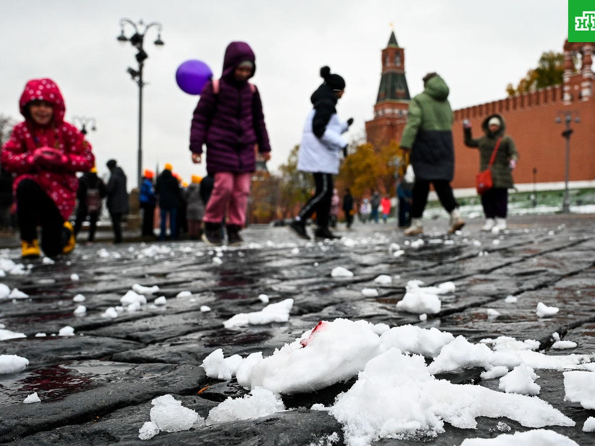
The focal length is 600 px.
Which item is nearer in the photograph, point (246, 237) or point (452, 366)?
point (452, 366)

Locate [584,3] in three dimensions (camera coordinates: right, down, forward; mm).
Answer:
(1207, -926, 2449)

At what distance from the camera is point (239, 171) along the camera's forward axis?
22.9 ft

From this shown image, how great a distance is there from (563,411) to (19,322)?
226cm

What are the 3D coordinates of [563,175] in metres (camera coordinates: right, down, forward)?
(16.58, -2.95, 36.32)

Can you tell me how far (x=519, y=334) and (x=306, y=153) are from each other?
5941 millimetres

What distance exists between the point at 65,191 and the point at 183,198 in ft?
28.1

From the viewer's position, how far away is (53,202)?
601cm

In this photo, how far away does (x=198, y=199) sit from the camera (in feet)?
42.0

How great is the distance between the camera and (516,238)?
273 inches

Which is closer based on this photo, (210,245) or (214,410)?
(214,410)

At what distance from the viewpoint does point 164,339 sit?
2134 millimetres

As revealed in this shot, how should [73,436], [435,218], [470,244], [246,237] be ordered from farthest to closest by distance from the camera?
[435,218], [246,237], [470,244], [73,436]

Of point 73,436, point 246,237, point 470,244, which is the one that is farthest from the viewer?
point 246,237

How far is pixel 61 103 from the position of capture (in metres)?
6.05

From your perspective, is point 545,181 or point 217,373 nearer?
point 217,373

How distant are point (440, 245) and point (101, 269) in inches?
131

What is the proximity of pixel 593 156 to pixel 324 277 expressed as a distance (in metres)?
36.3

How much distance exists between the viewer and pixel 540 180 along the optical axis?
38.5 metres

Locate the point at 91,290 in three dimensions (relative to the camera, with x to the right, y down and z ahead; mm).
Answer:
(-1231, 402, 3633)

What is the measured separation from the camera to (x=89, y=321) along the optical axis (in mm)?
2554

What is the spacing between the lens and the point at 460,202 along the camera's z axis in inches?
1674

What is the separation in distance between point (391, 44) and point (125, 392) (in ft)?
18.3
